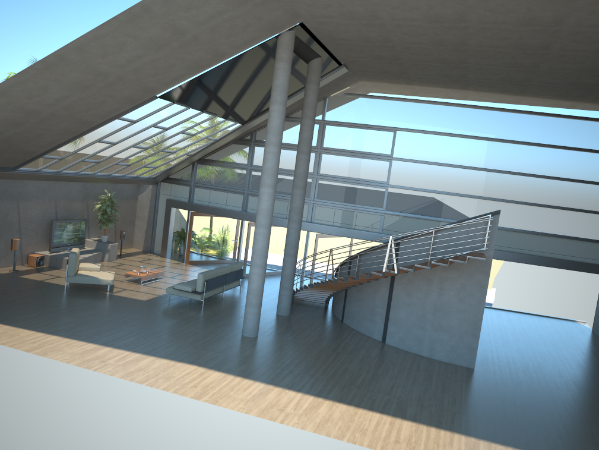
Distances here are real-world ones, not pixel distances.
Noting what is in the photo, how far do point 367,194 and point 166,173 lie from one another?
764 cm

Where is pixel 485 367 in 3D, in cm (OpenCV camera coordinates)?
(428, 328, 1214)

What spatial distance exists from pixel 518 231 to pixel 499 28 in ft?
27.3

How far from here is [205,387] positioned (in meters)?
9.10

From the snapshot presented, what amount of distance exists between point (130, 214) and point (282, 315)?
31.9 ft

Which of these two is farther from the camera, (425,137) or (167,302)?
(425,137)

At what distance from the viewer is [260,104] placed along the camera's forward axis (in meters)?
15.8

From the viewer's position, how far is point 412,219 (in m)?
17.3

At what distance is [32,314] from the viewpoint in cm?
1173

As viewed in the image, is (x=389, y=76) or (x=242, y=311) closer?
(x=242, y=311)

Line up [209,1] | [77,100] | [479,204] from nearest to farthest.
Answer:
[209,1] → [77,100] → [479,204]

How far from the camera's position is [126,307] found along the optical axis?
13234mm

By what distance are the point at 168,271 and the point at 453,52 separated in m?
11.4

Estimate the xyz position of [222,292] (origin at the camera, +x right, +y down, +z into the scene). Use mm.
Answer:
(-2215, 1941, 15226)

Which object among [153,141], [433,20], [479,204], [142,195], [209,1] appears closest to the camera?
[209,1]

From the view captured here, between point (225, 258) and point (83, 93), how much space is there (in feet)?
35.2

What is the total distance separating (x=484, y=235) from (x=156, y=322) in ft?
25.5

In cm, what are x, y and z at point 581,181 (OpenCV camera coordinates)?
(877, -135, 1639)

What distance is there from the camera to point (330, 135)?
1777 cm

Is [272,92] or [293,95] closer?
[272,92]

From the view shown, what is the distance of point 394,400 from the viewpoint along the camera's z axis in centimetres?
958

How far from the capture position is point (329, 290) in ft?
47.5

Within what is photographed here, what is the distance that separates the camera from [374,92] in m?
19.0
